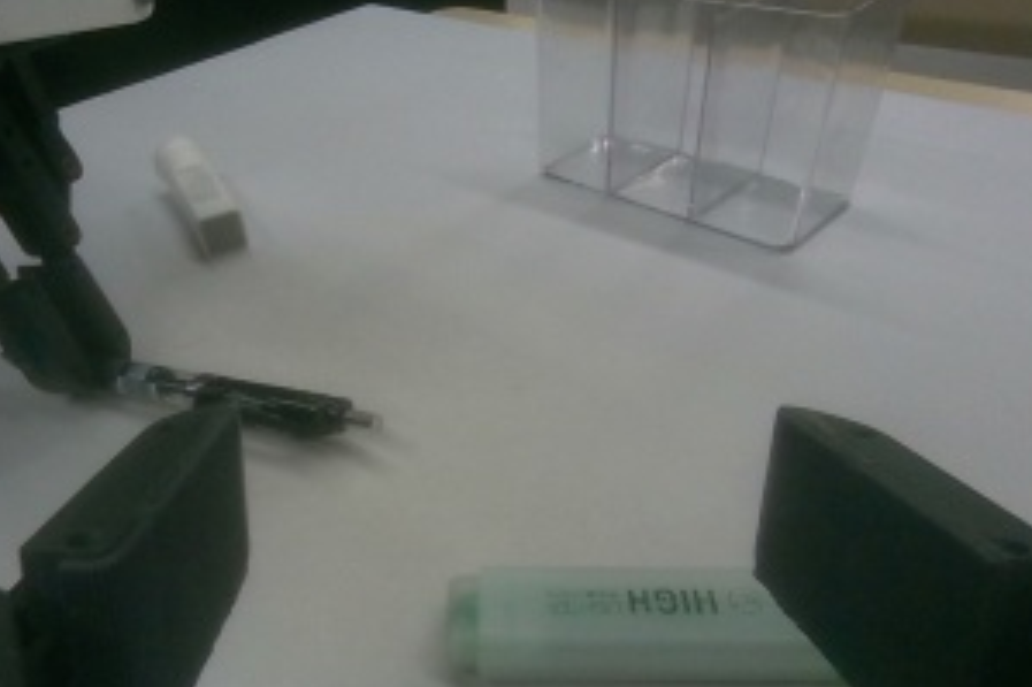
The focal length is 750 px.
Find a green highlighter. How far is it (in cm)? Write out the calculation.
Position in the image: (636, 623)
Opposite edges: (641, 571), (641, 681)
Apparent span = 681 - 571 = 110 px
Physical span ≈ 2.3 cm
Depth = focal length × physical span / apparent span = 750 × 2.3 / 110 = 15.7 cm
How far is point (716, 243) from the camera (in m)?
0.301
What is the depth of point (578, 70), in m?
0.313
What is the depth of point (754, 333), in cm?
25.5
